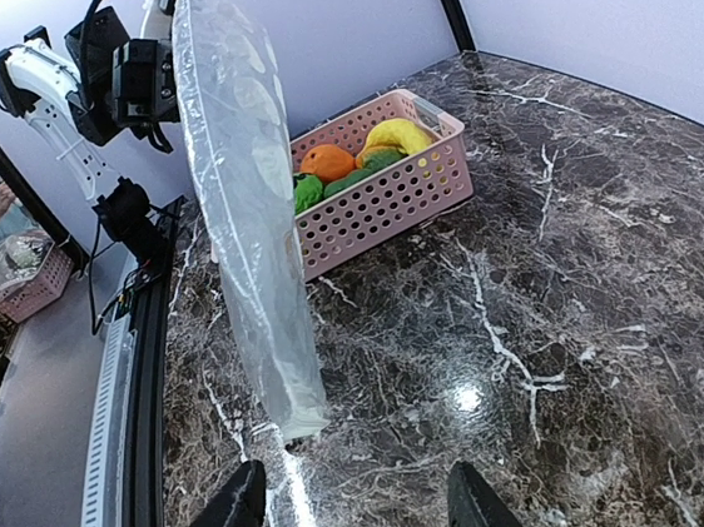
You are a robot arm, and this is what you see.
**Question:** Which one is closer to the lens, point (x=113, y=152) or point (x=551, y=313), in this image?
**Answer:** The nearer one is point (x=551, y=313).

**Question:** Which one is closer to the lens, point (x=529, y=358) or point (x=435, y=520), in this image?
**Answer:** The nearer one is point (x=435, y=520).

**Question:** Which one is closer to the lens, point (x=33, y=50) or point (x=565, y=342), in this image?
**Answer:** The nearer one is point (x=565, y=342).

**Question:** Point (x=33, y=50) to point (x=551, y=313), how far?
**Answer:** My estimate is 67.3 centimetres.

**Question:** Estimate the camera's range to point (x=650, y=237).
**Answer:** Close to 31.5 centimetres.

